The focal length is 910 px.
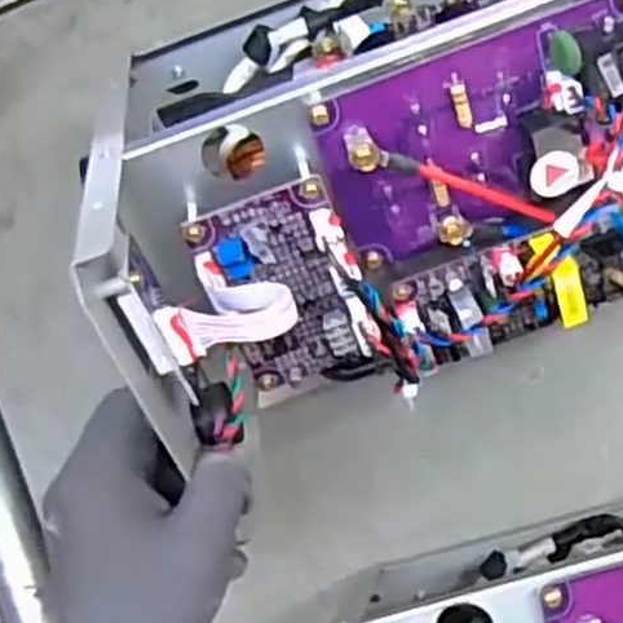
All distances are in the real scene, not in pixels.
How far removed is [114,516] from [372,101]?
0.186 meters

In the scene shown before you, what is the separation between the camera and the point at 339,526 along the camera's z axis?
1.776 feet

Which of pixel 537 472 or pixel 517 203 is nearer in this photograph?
pixel 517 203

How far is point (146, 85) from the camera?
0.480 m

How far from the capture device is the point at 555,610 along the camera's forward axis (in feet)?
1.209

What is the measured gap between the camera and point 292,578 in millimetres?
543

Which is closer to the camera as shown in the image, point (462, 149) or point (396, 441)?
point (462, 149)

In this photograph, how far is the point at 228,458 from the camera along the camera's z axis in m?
0.360

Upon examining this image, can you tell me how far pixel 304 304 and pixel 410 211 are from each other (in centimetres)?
6.0

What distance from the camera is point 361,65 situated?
1.194 ft

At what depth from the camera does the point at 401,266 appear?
0.410 meters

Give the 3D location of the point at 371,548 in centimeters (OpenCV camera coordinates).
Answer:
(3.5, 13.7, 53.5)

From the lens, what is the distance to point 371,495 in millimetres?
540

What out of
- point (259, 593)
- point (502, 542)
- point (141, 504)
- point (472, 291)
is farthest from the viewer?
point (259, 593)

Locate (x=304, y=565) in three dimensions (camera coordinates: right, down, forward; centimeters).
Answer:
(-0.4, 14.8, 54.3)

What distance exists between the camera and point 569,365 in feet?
1.724

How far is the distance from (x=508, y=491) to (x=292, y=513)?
129mm

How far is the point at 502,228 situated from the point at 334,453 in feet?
0.691

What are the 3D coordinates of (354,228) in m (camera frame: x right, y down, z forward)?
(0.019, -0.036, 0.388)

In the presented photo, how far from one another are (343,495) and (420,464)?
50 millimetres

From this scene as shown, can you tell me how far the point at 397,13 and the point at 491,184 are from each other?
94 millimetres

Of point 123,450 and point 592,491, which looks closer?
point 123,450

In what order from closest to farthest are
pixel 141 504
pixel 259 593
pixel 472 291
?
pixel 141 504 → pixel 472 291 → pixel 259 593
